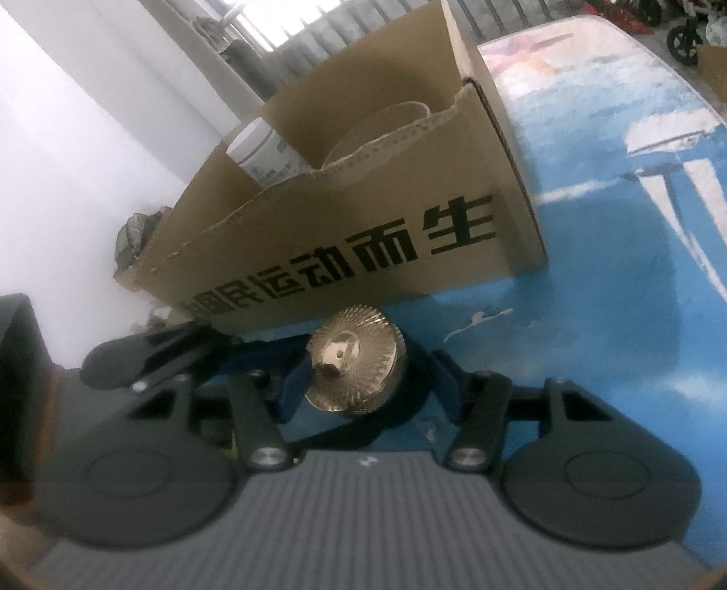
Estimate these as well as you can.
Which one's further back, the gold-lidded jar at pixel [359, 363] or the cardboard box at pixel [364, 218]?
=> cardboard box
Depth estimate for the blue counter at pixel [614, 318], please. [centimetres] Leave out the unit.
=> 13.6
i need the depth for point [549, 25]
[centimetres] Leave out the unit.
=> 32.7
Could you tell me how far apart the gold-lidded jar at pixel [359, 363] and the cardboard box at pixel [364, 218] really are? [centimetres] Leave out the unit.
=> 6.6
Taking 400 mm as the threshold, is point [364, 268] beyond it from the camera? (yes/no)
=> No
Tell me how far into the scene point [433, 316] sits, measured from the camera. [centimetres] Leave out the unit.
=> 20.2
